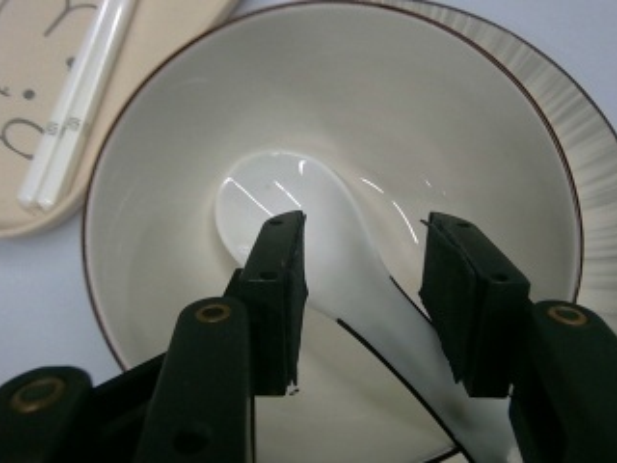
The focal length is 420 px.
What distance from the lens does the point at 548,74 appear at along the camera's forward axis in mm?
153

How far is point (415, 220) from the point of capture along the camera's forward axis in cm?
15.4

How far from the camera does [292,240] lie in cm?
9.0

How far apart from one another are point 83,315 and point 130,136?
92 millimetres

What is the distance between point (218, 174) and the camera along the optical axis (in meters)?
0.135

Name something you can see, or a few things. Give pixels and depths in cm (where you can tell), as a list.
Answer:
- bowl [160,126]: 11.1 cm
- white spoon [326,232]

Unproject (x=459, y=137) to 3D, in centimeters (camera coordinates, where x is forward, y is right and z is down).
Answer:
(12.3, 4.6, -2.8)

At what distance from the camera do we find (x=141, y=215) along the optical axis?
111mm

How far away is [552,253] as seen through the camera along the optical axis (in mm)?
103

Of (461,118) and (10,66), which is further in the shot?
(10,66)

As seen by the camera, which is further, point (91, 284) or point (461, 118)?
point (461, 118)

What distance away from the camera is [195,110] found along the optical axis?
11.6 centimetres

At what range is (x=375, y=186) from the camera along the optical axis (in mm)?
153

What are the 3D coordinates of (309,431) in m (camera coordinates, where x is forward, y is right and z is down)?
(0.141, 0.001, 0.067)

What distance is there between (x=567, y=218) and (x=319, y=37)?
0.259 ft

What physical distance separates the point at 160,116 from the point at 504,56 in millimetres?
129

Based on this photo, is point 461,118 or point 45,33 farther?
point 45,33

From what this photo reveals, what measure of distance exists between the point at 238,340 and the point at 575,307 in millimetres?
56
